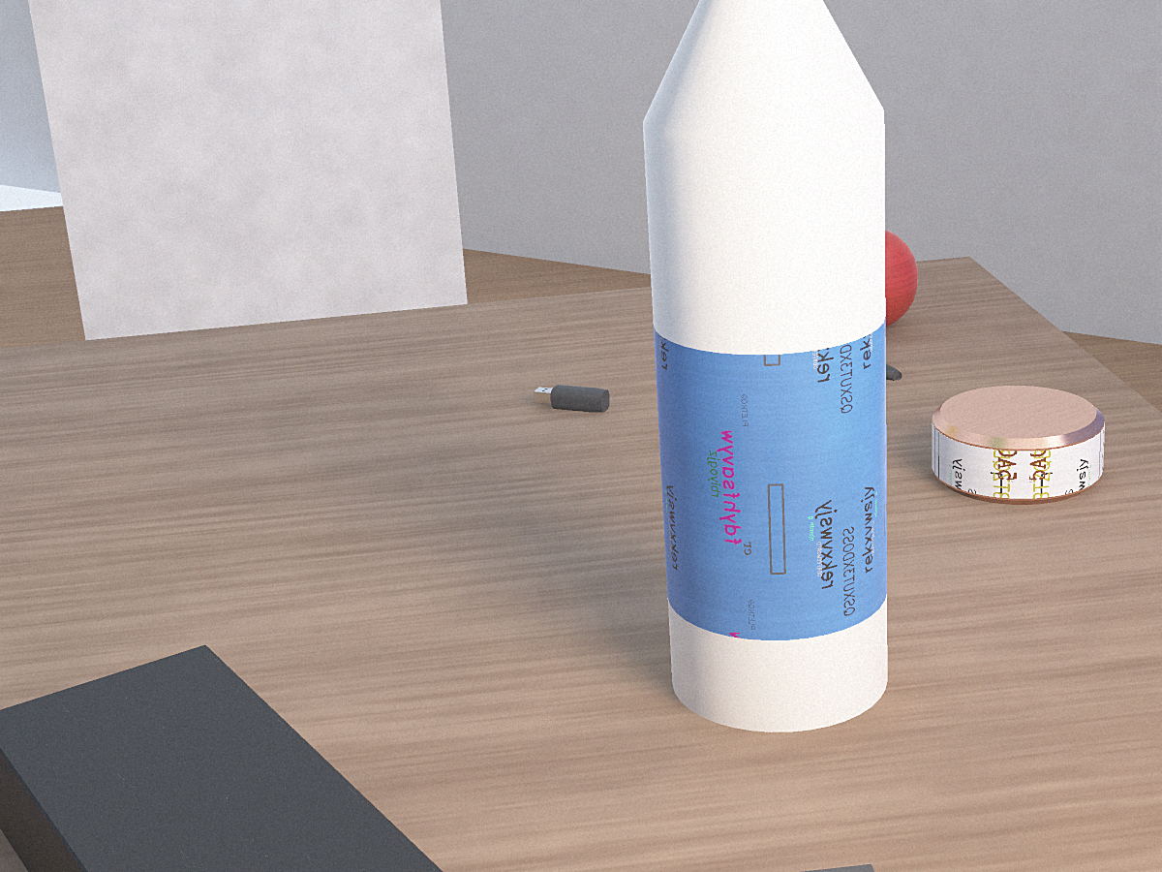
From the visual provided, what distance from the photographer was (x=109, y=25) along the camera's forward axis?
2197mm

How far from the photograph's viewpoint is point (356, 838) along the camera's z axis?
1.886ft

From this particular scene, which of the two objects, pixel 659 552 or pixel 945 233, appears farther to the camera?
pixel 945 233

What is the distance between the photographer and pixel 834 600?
0.69 metres

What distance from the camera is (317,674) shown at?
30.73 inches

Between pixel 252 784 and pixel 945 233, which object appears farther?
pixel 945 233

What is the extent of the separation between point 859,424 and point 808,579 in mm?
62

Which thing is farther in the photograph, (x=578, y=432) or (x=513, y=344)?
(x=513, y=344)

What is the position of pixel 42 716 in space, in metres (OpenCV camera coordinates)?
(-0.196, 0.102, 0.663)

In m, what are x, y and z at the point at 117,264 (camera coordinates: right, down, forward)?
(-0.583, -0.216, 2.298)

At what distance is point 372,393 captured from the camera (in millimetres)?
1119

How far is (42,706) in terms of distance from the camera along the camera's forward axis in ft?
2.20

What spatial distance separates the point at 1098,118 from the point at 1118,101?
0.05 metres

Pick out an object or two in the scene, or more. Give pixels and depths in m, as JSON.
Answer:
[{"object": "can", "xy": [1018, 445], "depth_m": 0.886}]

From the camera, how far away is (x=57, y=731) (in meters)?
0.65

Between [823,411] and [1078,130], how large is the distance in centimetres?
306.6

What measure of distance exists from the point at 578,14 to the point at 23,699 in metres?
3.57

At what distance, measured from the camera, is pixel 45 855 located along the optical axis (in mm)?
617
